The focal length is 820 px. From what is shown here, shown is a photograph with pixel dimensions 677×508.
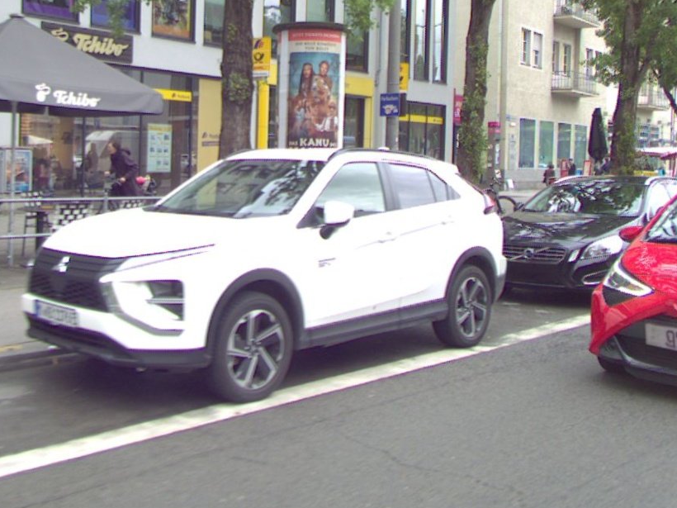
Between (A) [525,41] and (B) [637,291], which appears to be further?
(A) [525,41]

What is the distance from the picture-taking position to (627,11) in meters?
25.3

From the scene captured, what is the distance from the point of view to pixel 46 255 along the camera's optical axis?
534 cm

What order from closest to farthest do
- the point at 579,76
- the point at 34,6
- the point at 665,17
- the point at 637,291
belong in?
1. the point at 637,291
2. the point at 34,6
3. the point at 665,17
4. the point at 579,76

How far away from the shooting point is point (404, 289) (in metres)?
6.57

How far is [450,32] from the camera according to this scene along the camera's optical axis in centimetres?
3287

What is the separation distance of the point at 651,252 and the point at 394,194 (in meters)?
2.18

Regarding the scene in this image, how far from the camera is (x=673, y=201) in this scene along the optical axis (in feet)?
23.2

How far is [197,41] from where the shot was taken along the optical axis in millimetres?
21290

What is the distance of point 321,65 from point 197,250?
11448 millimetres

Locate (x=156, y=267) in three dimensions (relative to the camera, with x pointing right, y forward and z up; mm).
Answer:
(-1101, 4893, -82)

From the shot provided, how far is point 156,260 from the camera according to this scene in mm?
4911

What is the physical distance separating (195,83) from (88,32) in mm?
4809

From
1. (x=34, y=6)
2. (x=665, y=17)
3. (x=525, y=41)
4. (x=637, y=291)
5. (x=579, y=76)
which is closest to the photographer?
(x=637, y=291)

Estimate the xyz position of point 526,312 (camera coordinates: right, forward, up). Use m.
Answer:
(1.94, 9.27, -0.57)

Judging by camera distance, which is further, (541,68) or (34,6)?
(541,68)

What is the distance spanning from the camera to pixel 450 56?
1297 inches

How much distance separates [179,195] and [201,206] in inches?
34.8

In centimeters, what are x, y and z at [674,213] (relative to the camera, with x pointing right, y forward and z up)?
(260, 704, 34)

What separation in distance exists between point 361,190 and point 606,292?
1.94m

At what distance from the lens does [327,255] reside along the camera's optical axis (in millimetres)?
5858

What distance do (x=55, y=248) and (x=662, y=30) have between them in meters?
22.6

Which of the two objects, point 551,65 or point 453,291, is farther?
point 551,65
